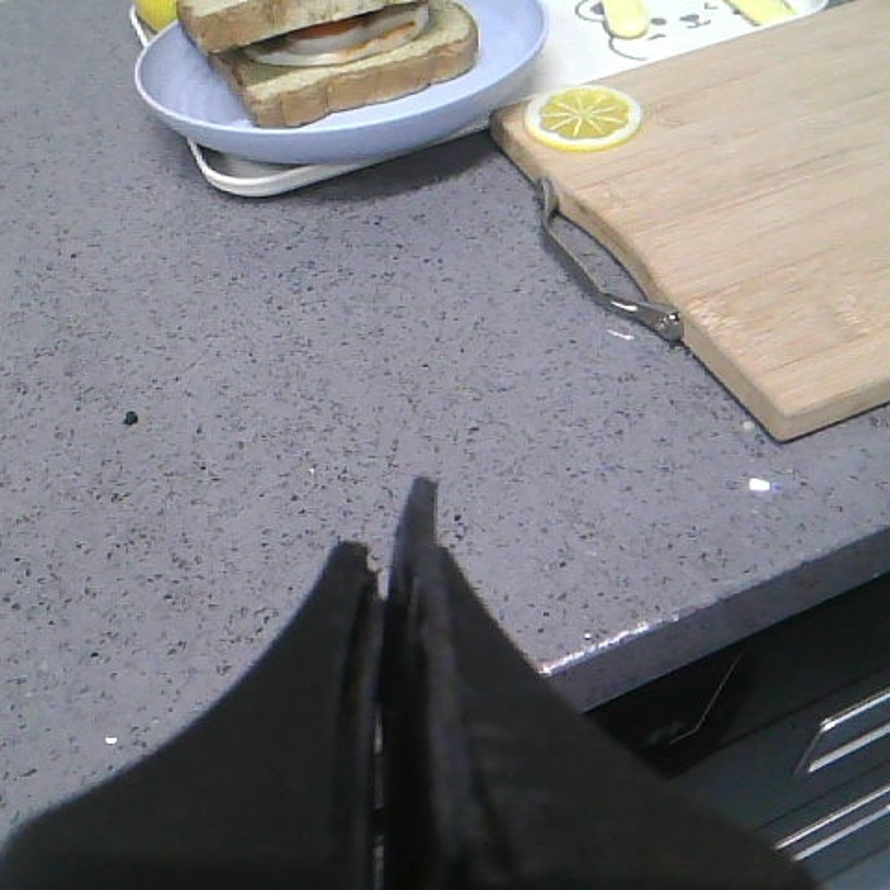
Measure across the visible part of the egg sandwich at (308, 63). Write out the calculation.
Physical size: about 14.6 cm
Edges: (212, 63), (471, 63)
Apparent size = 471 - 212 = 259 px
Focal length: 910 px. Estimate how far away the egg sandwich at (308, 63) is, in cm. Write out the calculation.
Depth = focal length * physical size / apparent size = 910 * 14.6 / 259 = 51.3 cm
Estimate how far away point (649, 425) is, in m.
0.34
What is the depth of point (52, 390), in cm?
38.5
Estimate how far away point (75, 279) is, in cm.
43.9
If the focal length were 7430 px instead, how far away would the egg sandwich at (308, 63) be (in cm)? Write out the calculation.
Depth = focal length * physical size / apparent size = 7430 * 14.6 / 259 = 418.8 cm
